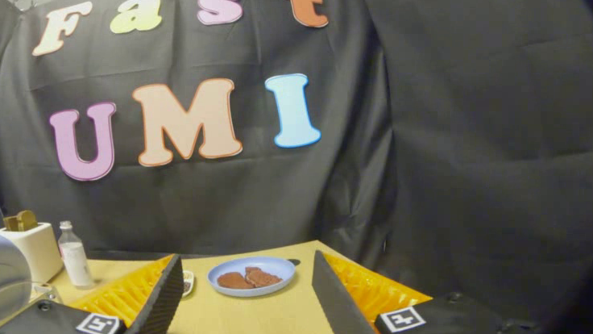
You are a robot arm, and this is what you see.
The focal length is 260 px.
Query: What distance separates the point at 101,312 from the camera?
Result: 6.6 centimeters
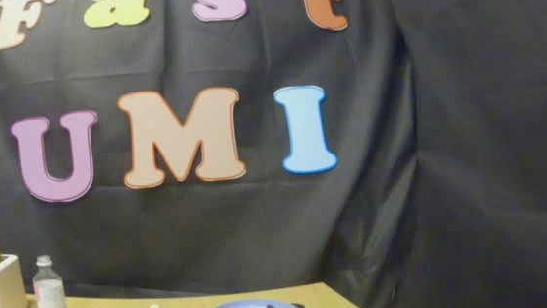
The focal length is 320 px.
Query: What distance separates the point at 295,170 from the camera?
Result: 96.7 centimeters
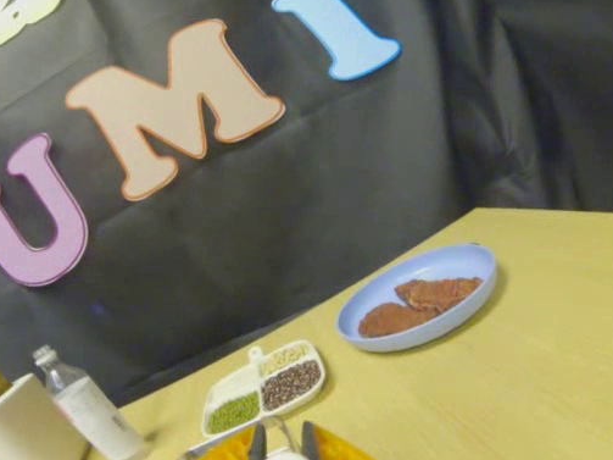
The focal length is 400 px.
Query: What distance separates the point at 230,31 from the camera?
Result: 72.7 centimeters
